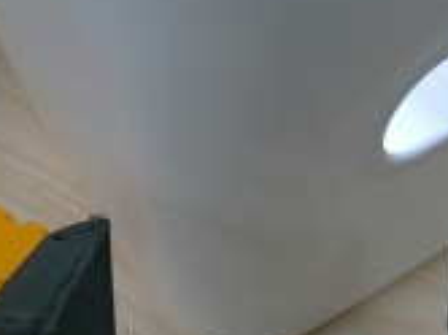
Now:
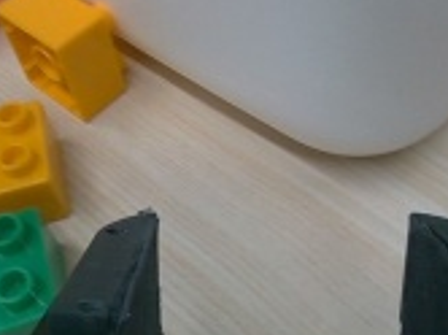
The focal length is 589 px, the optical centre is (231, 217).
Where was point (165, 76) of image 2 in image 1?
hidden
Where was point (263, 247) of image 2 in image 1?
out of view
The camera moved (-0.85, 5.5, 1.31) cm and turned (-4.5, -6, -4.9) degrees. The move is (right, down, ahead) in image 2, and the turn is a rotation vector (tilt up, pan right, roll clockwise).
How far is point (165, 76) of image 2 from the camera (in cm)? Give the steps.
Match in image 1: hidden, so can't triangulate
Depth ≈ 20.0 cm
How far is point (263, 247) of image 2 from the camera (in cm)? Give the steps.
Match in image 1: out of view, so can't triangulate
Depth ≈ 16.1 cm
